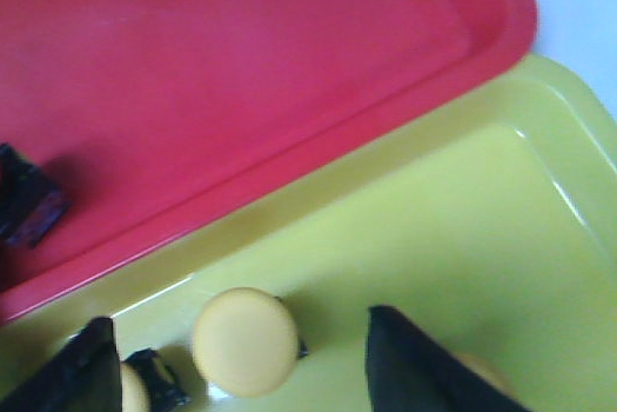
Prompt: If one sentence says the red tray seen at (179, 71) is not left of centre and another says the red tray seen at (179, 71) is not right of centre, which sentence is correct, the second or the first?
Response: The second

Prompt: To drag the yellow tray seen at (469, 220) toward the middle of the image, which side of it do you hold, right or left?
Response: Left

